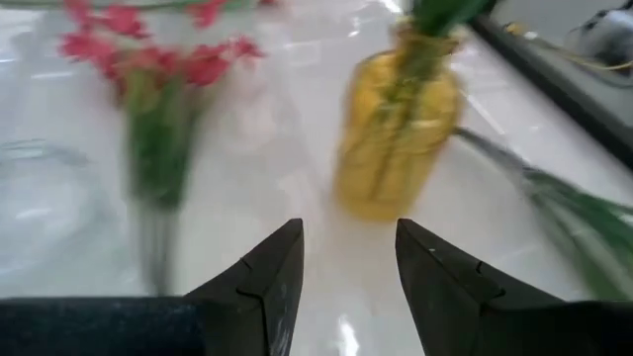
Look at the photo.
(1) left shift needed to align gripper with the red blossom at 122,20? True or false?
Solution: True.
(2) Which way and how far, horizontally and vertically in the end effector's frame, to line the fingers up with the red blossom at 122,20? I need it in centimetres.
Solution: Left: 18.7 centimetres; up: 9.0 centimetres.
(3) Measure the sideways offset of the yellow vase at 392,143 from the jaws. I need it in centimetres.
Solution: Right: 2.8 centimetres.
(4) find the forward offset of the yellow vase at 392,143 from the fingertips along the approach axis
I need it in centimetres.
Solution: 7.4 centimetres.
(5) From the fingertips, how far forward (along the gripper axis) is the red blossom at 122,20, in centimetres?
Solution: 21.5 centimetres.
